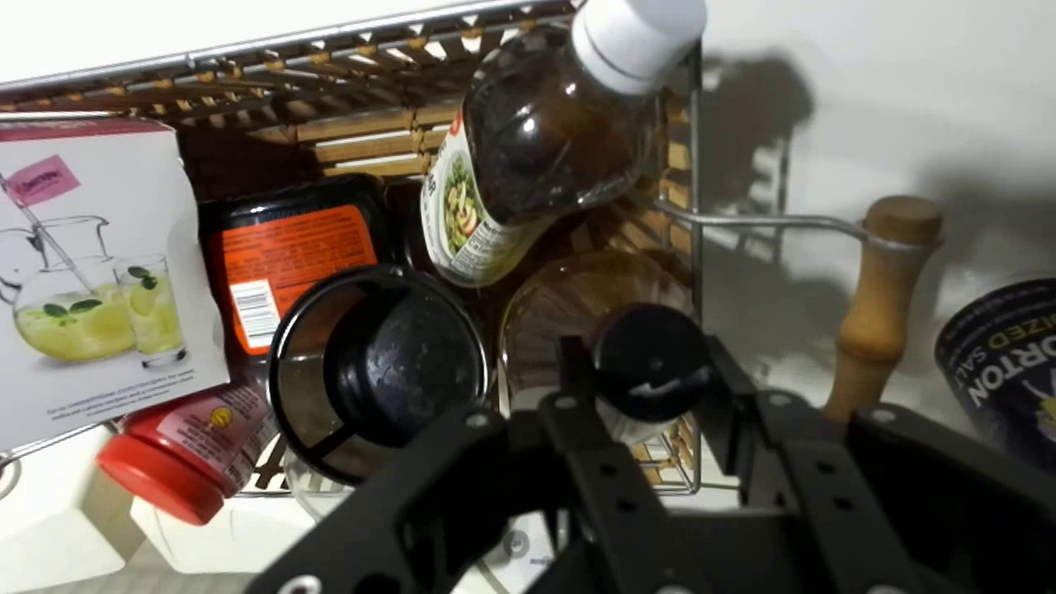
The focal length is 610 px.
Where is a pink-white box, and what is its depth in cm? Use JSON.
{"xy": [106, 280], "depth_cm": 24.7}
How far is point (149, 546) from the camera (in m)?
0.52
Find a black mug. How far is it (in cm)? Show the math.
Location: (379, 371)
Edge pixels: (279, 423), (461, 303)
Size in pixels = √((461 - 279)² + (423 - 303)²) = 218 px
Actual size ≈ 8.7 cm
Depth = focal length × actual size / size in pixels = 610 × 8.7 / 218 = 24.3 cm
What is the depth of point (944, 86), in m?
0.27
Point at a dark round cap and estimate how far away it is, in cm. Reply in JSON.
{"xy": [656, 362], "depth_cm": 15.3}
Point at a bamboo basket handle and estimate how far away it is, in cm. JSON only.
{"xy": [883, 322], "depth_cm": 19.8}
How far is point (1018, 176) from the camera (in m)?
0.29
